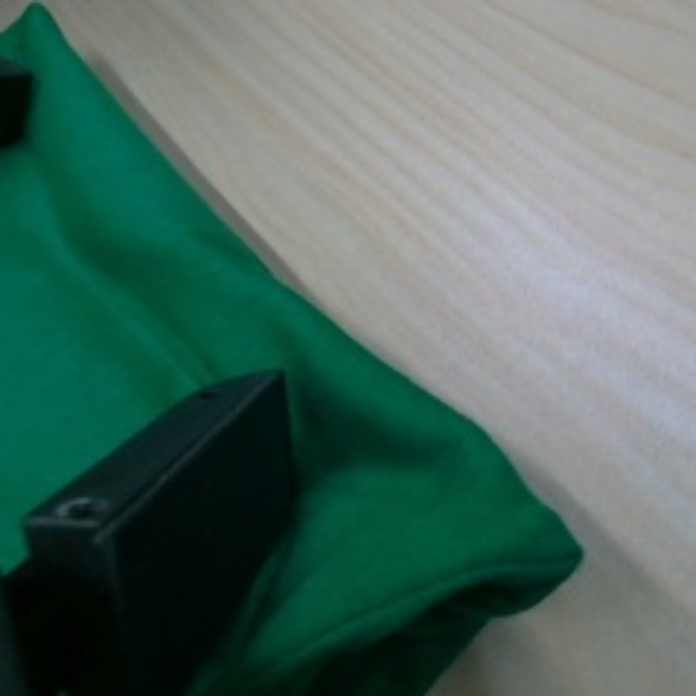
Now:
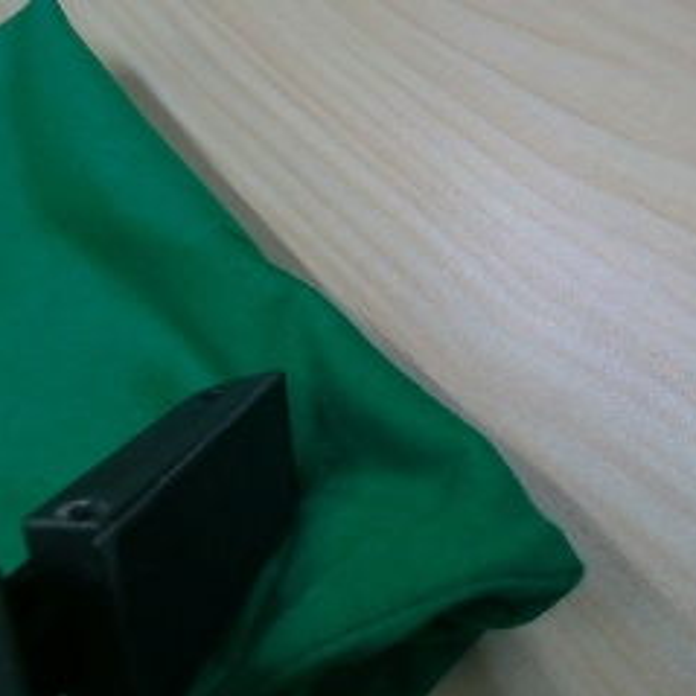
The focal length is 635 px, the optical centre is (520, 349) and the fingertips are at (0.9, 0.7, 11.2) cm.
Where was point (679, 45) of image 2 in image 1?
out of view
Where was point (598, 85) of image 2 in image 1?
[644, 48]
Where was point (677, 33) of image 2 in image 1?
out of view
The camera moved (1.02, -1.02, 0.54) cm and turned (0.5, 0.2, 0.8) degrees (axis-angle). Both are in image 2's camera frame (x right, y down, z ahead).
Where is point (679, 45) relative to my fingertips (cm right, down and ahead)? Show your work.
Match in image 1: out of view, so can't triangulate
Depth by eye ≈ 15.4 cm
Right of the camera = (x - centre x) * depth / focal length = (679 - 520) * 15.4 / 635 = 3.9 cm
Down from the camera = (y - centre y) * depth / focal length = (45 - 349) * 15.4 / 635 = -7.4 cm
From the fingertips = (right, down, depth) - fingertips = (3.9, -7.4, 15.4) - (0.9, 0.7, 11.2) = (3.0, -8.1, 4.2) cm
Between the fingers? no
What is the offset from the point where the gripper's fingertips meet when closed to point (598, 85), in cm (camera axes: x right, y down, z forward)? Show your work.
Match in image 1: (644, 48)
Lens distortion: small
With the camera's turn undone = (644, 48) rotated by (-0.5, -0.2, -0.8) degrees = (637, 53)
Parallax in x = 637 - 598 = 39 px
Pixels from centre = 637 - 520 = 117 px
Depth = (focal length * move right - pixels from centre * move ahead) / parallax = (635 * 1.02 - 117 * 0.54) / 39 = (647.7 - 63.18) / 39 = 584.52 / 39 = 15.0 cm
Right of the camera = (x - centre x) * depth / focal length = (598 - 520) * 15.0 / 635 = 1.8 cm
Down from the camera = (y - centre y) * depth / focal length = (85 - 349) * 15.0 / 635 = -6.2 cm
From the fingertips = (right, down, depth) - fingertips = (1.8, -6.2, 15.0) - (0.9, 0.7, 11.2) = (0.9, -6.9, 3.8) cm
Between the fingers? no
